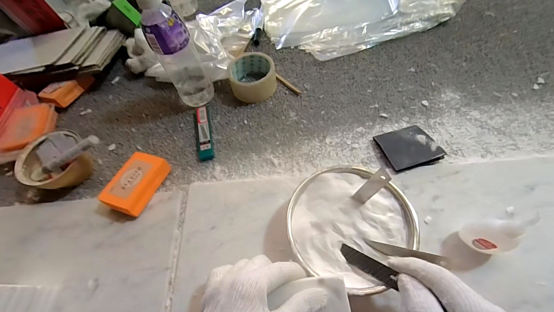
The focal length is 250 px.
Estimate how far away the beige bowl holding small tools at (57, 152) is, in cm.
41.8
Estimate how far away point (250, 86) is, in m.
0.47
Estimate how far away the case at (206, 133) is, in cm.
45.4
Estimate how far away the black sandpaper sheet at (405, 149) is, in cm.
39.2
